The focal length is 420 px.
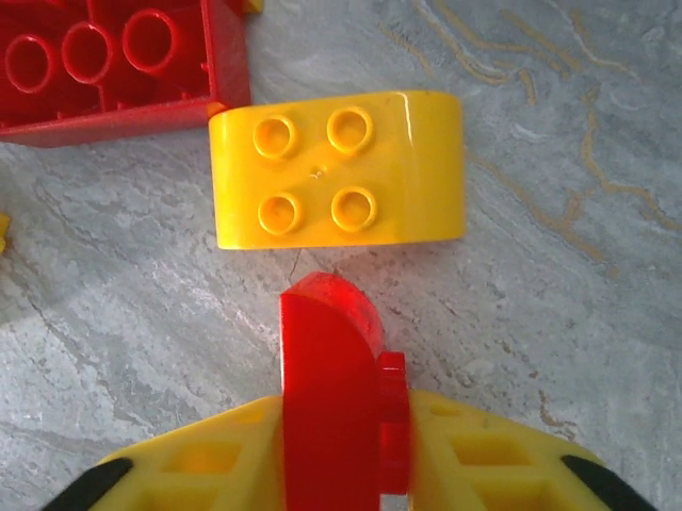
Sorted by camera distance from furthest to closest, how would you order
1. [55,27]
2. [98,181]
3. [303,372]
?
[98,181] > [55,27] > [303,372]

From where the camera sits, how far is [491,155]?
0.329 ft

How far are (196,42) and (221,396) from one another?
94mm

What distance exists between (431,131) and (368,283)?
0.04 m

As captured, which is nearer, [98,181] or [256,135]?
[256,135]

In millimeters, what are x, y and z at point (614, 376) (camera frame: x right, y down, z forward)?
(66, 29, 100)

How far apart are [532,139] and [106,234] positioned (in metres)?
0.12

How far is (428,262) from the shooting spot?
0.347 feet

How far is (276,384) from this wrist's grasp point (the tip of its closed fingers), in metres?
0.03

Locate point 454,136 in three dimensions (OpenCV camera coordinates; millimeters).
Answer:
(25, -26, 91)

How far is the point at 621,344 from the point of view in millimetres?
99

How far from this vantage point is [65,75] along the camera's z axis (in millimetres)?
97

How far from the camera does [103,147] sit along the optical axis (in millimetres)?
120

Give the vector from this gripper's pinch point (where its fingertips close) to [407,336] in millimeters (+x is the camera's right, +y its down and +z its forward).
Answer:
(16, -14, 15)

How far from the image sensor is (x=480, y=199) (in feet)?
0.33

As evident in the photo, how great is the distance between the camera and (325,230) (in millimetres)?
89

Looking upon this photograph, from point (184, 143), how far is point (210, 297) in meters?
0.04

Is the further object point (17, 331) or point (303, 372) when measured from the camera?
point (17, 331)

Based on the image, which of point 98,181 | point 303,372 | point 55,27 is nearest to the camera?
point 303,372

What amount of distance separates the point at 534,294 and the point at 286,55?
87 mm

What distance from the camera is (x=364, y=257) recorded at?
10.9 centimetres

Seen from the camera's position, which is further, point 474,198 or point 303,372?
point 474,198

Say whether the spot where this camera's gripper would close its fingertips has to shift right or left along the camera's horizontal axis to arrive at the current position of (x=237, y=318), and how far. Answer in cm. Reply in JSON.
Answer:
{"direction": "left", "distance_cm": 3.1}

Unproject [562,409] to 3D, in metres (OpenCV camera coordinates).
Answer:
(0.055, 0.038, 0.103)

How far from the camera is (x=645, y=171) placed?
9.4cm

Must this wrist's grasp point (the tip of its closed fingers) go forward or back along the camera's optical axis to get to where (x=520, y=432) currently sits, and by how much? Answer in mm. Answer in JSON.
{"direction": "back", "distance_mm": 23}

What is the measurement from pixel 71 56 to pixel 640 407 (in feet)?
0.52
